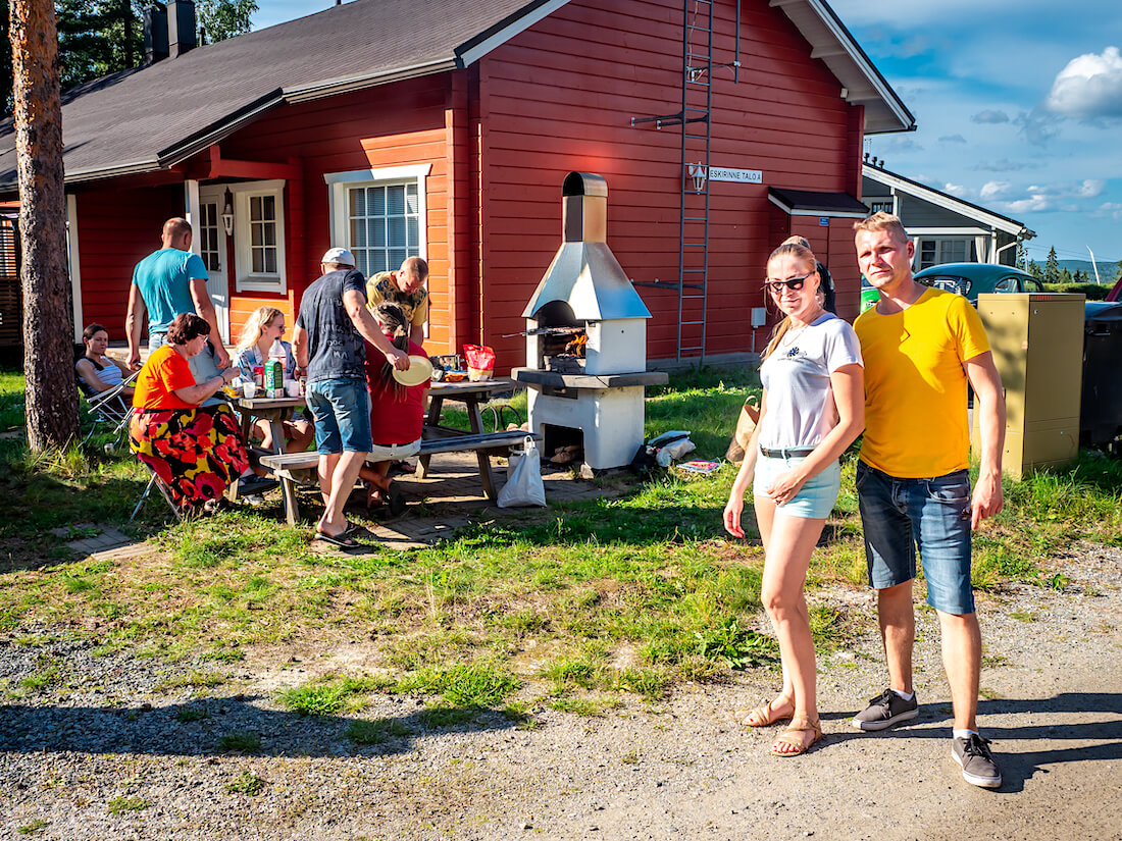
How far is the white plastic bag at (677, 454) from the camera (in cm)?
851.6
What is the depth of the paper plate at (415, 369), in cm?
657.4
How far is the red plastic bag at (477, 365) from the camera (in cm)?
857.8
